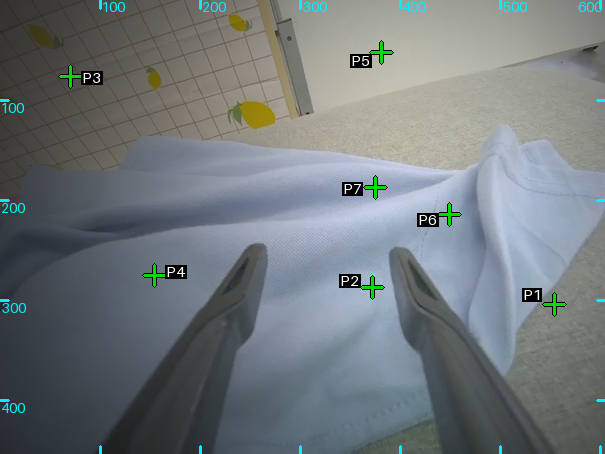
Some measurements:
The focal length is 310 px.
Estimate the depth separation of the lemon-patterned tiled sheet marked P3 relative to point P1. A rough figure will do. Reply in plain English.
60 centimeters more distance.
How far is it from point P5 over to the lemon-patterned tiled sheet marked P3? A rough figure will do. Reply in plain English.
82 centimeters
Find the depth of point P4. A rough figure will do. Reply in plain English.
Maybe 16 centimeters.
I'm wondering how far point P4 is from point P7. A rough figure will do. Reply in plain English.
About 13 centimeters apart.
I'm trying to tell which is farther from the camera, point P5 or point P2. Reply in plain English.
Looks like point P5.
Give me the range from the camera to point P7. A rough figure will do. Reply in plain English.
I'd say 18 centimeters.
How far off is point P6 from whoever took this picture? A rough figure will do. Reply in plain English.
Maybe 16 centimeters.
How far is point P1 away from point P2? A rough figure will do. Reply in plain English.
The distance is about 8 centimeters.
